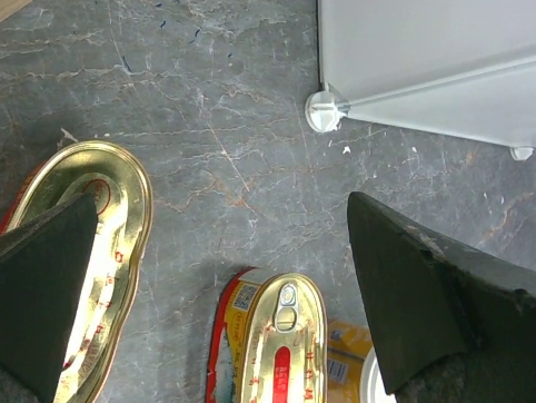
**Relative to the gripper, how far over to the left or right is the oval tin at column 267, row 355 (centimetres)? Use signs: + is right.**
2.9

**From where this photo was taken, how far away is the oval tin at column 267, row 355 (centimetres)?**
27.8

